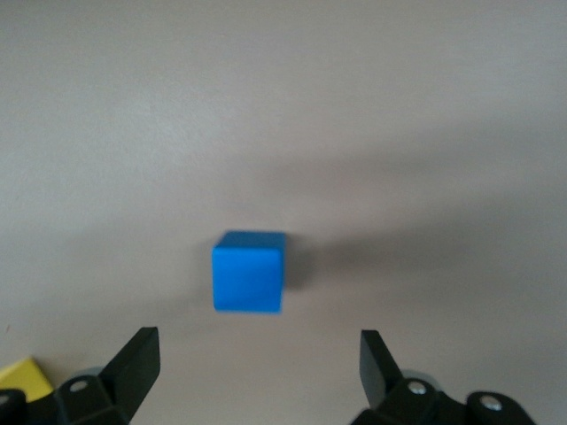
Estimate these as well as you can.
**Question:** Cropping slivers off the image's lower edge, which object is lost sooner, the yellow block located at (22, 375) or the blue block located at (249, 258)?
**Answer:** The yellow block.

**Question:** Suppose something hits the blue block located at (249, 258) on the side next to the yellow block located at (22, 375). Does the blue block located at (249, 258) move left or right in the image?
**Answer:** Right.

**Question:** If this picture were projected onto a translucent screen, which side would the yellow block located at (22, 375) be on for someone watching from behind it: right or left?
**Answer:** Right.

